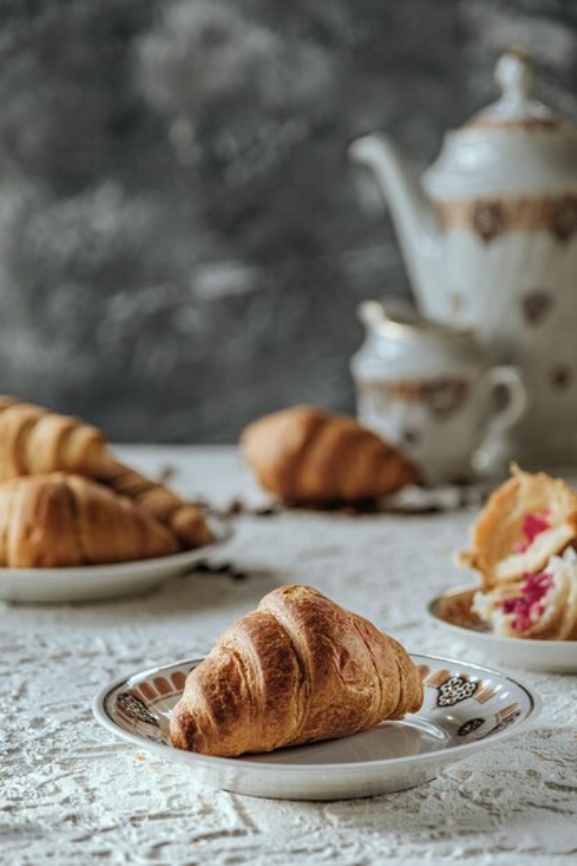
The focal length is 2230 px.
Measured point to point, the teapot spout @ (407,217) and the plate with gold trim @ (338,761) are 0.7 m apart.
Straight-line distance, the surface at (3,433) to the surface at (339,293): 0.7 m.
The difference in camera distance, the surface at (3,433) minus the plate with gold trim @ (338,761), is 0.3 m.
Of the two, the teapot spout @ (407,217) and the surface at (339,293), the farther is the surface at (339,293).
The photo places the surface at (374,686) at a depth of 0.8 m.
